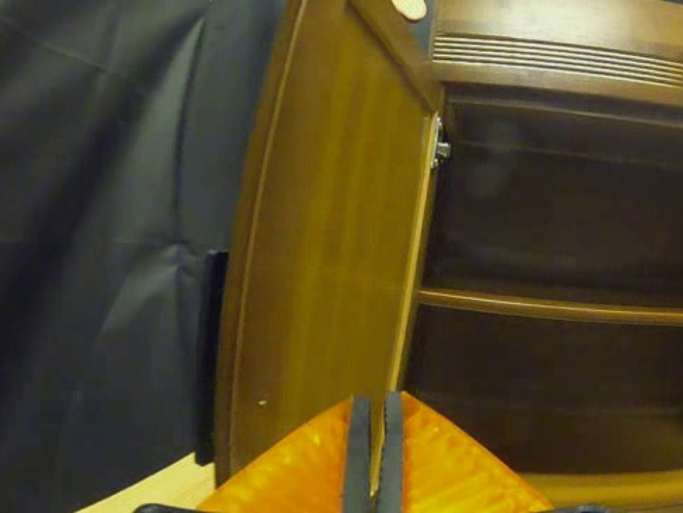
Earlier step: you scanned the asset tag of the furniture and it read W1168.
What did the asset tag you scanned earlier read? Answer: The asset tag read W1168.
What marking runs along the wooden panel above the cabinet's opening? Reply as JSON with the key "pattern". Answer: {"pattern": "parallel horizontal grooves"}
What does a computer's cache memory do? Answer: It keeps frequently used data close at hand so the processor can reach it faster.
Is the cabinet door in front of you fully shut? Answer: No, it's open
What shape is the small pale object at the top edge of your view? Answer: Rounded, like an oval
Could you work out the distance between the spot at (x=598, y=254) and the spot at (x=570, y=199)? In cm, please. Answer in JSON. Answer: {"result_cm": 12.3}
